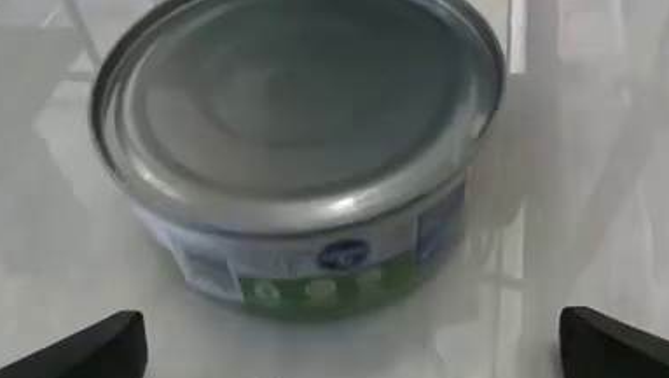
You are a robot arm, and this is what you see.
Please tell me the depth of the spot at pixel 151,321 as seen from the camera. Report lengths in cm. It's about 11.8 centimeters away.
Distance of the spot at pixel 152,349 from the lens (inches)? Somewhere near 4.5 inches.
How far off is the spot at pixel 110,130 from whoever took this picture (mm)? 103 millimeters.
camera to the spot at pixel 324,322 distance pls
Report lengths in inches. The depth is 4.5 inches.
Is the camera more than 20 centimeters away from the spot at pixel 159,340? no
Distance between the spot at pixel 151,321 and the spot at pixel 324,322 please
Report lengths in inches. Around 1.5 inches, point to point.
